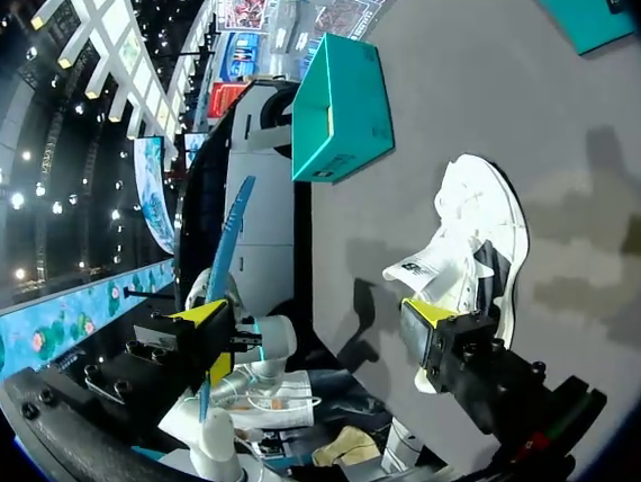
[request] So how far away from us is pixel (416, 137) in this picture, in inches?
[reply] 15.1 inches.
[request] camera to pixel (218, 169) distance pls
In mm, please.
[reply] 2499 millimeters.
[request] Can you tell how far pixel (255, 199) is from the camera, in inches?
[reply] 101.8 inches.
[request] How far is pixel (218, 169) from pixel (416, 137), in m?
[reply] 2.592 meters.
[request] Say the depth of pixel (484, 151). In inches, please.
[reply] 9.9 inches.
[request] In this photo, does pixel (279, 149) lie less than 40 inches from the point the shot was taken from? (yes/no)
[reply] No.
